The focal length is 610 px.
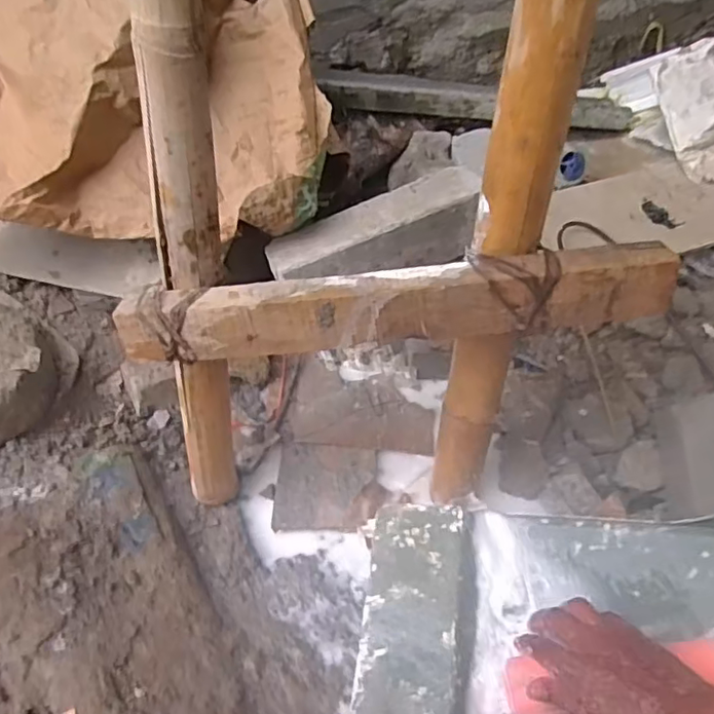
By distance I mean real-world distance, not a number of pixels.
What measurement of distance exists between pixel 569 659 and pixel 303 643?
0.287 metres

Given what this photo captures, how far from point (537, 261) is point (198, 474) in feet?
1.411

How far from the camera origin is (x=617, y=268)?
1.632 ft

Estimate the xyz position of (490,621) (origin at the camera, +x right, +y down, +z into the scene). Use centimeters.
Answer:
(12.4, 24.6, 56.7)

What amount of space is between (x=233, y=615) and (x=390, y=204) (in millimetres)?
559

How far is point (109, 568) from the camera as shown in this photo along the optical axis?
2.106ft

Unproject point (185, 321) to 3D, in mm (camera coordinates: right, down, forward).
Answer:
(-149, -31, 522)

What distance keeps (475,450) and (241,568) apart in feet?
0.969

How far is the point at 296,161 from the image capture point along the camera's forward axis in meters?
0.798

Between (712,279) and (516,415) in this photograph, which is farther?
(712,279)

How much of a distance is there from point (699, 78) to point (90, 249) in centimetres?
101.6

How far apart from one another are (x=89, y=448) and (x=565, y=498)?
23.22 inches

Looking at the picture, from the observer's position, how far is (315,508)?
0.723m

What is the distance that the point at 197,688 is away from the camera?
574 millimetres

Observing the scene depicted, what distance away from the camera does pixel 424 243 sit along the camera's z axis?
87.5 cm

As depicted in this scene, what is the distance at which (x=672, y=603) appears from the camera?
56.2 cm

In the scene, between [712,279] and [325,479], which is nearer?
[325,479]

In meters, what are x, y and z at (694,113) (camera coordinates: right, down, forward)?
(0.544, -0.392, 1.019)

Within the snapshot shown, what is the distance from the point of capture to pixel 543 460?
76.4cm

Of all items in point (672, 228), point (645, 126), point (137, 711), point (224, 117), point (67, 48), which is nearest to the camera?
point (137, 711)

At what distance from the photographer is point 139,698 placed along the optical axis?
0.550 meters

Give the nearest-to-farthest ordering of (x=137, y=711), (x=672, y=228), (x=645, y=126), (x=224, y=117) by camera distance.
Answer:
(x=137, y=711)
(x=224, y=117)
(x=672, y=228)
(x=645, y=126)

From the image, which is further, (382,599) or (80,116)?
(80,116)
